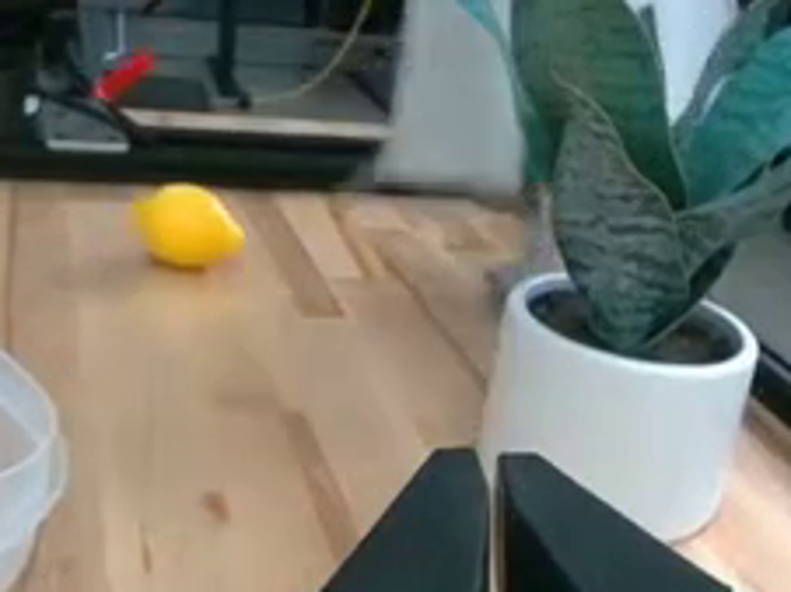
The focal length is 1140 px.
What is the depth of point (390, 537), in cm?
8.6
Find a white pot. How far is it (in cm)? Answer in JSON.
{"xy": [628, 418], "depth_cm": 41.4}
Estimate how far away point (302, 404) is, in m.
0.495
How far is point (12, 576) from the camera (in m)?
0.330
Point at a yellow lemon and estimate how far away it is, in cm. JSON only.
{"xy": [190, 232], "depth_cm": 61.0}
